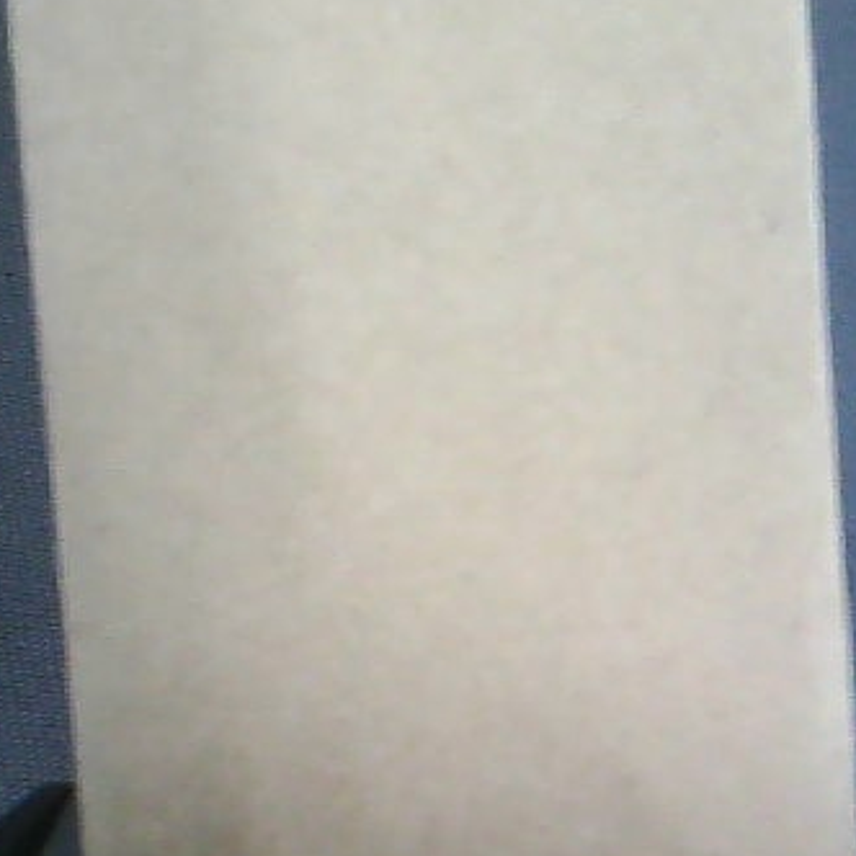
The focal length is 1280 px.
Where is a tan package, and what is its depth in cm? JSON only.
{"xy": [426, 241], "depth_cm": 7.8}
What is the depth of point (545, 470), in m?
0.077
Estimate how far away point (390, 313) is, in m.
0.078
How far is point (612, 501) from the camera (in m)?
0.077
